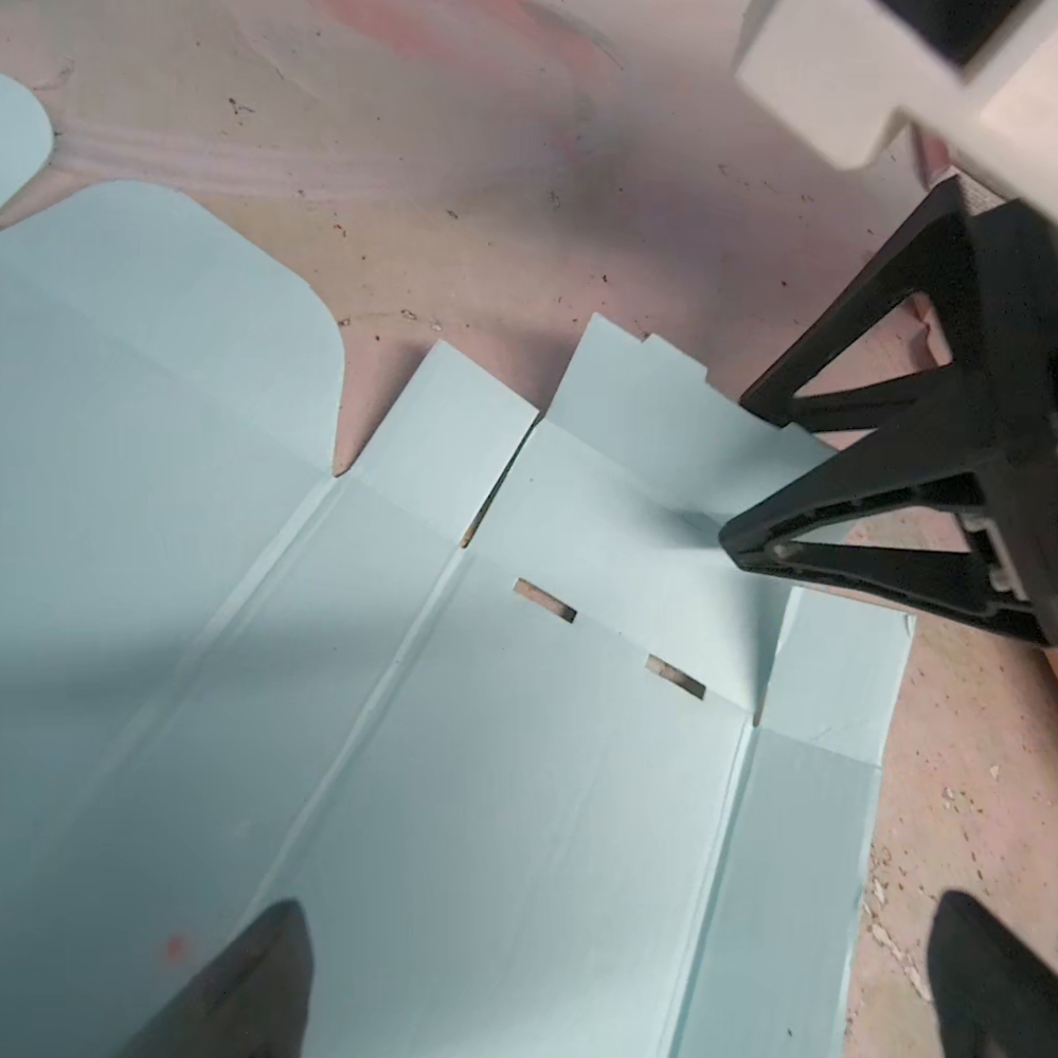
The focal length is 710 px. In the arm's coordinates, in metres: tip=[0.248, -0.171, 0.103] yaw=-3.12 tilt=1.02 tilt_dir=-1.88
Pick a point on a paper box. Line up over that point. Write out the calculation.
Paper box: at (66, 593)
Spot straight below the gripper: (414, 923)
Error right in the image ≈ -0.087 m
Error up in the image ≈ 0.064 m
Image right, in the arm's axes = (cos(yaw), sin(yaw)) = (cos(-3.12), sin(-3.12)) = (-1.000, -0.022)
Image up, in the arm's axes = (-sin(yaw), cos(yaw)) = (0.022, -1.000)
Move = error right · image right + error up · image up = -0.087 · (-1.000, -0.022) + 0.064 · (0.022, -1.000) = (0.088, -0.062) m
Target = tip + move = (0.248, -0.171) + (0.088, -0.062) = (0.336, -0.233) m
Distance to move = √(0.088² + (-0.062)²) = 0.108 m
Lined up before moving (within 0.02 m)? 0.108 ≥ 0.02, so no
